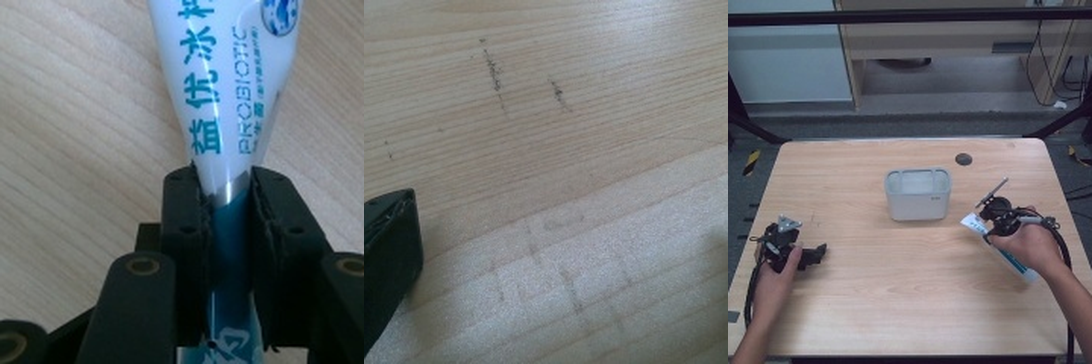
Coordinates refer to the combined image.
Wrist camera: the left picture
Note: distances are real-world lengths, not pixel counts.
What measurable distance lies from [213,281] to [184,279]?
0.65 inches

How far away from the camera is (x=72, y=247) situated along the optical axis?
0.153 meters

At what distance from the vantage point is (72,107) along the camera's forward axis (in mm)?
153

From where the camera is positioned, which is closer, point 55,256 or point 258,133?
point 258,133

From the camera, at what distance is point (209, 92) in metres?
0.087

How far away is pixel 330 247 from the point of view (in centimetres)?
7.6

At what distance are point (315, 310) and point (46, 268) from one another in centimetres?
10.8

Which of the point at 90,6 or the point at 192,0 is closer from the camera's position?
the point at 192,0

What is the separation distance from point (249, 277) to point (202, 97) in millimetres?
41

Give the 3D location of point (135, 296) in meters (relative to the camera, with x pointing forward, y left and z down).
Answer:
(0.063, 0.007, 0.017)

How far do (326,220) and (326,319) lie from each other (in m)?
0.093

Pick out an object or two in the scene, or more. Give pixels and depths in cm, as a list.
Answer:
- white toothpaste tube (226, 61): 8.7 cm

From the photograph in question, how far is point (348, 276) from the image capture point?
68 mm

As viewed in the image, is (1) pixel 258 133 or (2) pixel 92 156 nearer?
(1) pixel 258 133

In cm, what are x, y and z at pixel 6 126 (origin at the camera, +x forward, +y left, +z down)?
(15.2, 6.4, -2.1)

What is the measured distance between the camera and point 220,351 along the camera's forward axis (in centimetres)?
9.0

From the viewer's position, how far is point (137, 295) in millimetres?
64

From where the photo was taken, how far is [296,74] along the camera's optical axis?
155 mm
